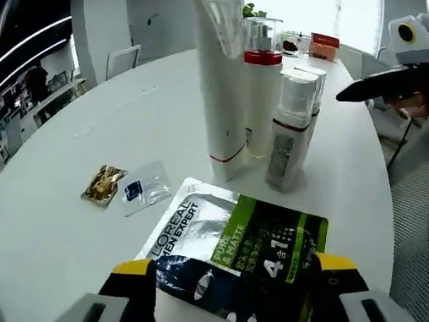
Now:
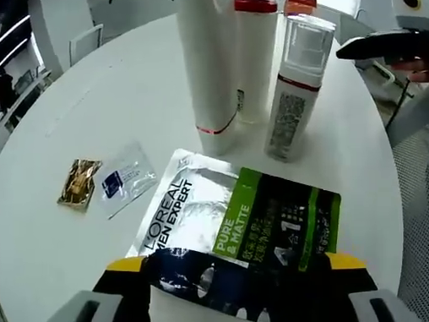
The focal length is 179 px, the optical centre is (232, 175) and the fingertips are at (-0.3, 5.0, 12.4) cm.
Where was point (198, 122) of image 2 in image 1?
[210, 151]
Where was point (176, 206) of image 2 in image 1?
[183, 222]
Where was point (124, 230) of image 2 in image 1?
[138, 230]
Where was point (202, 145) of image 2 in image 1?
[213, 170]
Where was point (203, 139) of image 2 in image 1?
[214, 165]
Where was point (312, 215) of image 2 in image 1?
[299, 235]
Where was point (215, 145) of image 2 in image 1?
[223, 172]
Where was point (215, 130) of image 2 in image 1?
[223, 159]
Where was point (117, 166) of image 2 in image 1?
[140, 177]
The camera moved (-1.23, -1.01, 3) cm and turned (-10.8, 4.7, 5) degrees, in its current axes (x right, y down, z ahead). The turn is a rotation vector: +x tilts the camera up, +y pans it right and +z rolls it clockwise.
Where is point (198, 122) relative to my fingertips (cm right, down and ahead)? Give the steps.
In image 1: (210, 151)
Lens distortion: small
With the camera's turn undone = (210, 151) rotated by (10.8, -4.7, -5) degrees = (190, 118)
Disparity in x = 190 - 198 = -8 px, too small to triangulate
Estimated depth ≈ 13.7 cm
Right of the camera ≈ -2.8 cm
Down from the camera ≈ -4.2 cm
From the fingertips = (right, down, depth) - fingertips = (-2.8, -4.2, 13.7) - (-0.3, 5.0, 12.4) = (-2.5, -9.2, 1.3) cm
Would the fingertips close on that exact spot? no
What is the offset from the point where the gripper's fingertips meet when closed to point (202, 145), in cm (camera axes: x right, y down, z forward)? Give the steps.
In image 1: (213, 170)
Lens distortion: small
With the camera's turn undone = (213, 170) rotated by (10.8, -4.7, -5) degrees = (195, 138)
Disparity in x = 195 - 202 = -7 px, too small to triangulate
Estimated depth ≈ 16.8 cm
Right of the camera = (x - centre x) × depth / focal length = (202 - 232) × 16.8 / 179 = -2.8 cm
Down from the camera = (y - centre y) × depth / focal length = (145 - 175) × 16.8 / 179 = -2.8 cm
From the fingertips = (right, down, depth) - fingertips = (-2.8, -2.8, 16.8) - (-0.3, 5.0, 12.4) = (-2.5, -7.8, 4.4) cm
Would the fingertips close on that exact spot? no
